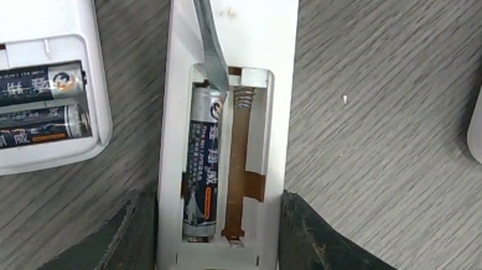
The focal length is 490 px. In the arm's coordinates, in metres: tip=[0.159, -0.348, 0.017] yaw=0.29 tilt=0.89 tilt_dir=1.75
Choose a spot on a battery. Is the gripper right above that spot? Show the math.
Battery: pixel (22, 128)
Spot straight below the gripper: (218, 205)
Gap right in the image ≈ -0.055 m
Gap up in the image ≈ 0.024 m
Image right, in the arm's axes = (cos(yaw), sin(yaw)) = (cos(0.29), sin(0.29)) = (0.958, 0.286)
Image up, in the arm's axes = (-sin(yaw), cos(yaw)) = (-0.286, 0.958)
Move = gap right × image right + gap up × image up = -0.055 × (0.958, 0.286) + 0.024 × (-0.286, 0.958) = (-0.060, 0.007) m
Goal = tip + move = (0.159, -0.348) + (-0.060, 0.007) = (0.099, -0.341) m
Distance to move = √((-0.060)² + 0.007²) = 0.060 m
Lined up (within 0.02 m)? 0.060 ≥ 0.02, so no
